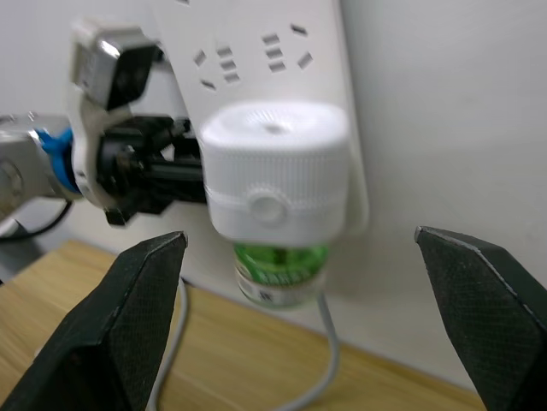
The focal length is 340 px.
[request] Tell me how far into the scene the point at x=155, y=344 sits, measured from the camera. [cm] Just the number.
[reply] 7.7
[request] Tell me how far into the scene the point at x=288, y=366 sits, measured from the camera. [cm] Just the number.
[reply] 33.4
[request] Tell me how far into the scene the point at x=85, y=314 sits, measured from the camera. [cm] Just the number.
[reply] 6.2
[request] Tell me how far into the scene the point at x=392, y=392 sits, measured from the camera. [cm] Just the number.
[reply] 29.2
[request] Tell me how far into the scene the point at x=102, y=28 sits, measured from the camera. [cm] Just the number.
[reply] 15.3
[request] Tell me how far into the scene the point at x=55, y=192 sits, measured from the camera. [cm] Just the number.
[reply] 23.4
